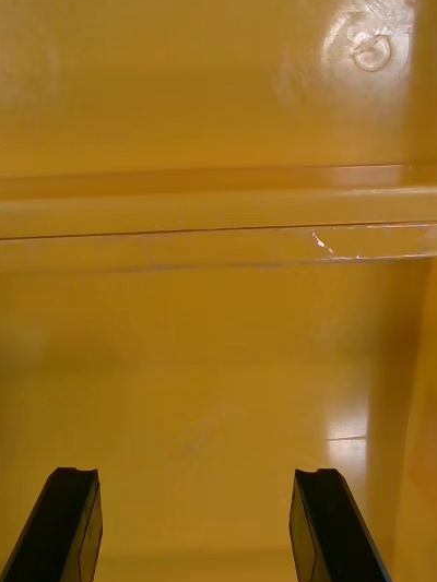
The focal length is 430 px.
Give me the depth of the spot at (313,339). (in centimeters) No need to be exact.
around 27 cm
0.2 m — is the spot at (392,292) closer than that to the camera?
nope
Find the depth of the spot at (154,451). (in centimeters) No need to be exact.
around 29 cm
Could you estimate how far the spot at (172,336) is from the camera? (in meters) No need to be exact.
around 0.26 m
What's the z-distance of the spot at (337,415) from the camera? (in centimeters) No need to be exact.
around 29 cm
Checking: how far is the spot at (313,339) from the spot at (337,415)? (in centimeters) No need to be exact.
around 6 cm
